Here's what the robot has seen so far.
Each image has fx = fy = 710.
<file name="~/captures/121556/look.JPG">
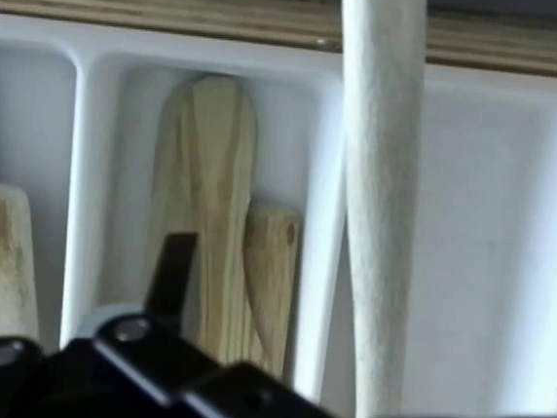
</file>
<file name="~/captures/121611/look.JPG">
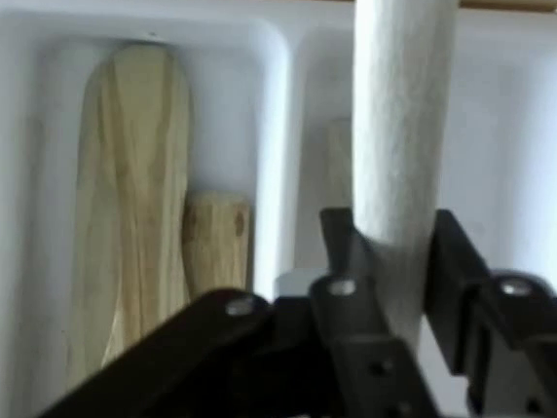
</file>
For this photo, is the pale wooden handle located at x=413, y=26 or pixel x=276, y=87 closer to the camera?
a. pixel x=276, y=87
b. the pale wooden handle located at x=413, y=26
b
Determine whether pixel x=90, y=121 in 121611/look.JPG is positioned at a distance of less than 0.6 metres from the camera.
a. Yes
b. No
a
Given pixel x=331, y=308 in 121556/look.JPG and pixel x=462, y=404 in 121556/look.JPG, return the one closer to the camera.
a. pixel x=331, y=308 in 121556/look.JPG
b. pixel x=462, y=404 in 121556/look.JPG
a
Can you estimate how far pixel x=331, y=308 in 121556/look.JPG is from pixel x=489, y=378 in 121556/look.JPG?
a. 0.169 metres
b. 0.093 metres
b
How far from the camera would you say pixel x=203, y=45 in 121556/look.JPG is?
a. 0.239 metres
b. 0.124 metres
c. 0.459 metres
a
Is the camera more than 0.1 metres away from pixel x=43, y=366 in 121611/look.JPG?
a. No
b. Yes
b
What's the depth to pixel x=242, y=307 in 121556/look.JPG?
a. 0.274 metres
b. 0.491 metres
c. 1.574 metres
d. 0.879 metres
a
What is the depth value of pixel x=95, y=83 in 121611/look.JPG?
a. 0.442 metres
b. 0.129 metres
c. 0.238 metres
c
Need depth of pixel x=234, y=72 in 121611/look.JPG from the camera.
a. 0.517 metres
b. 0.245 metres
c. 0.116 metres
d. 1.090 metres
b
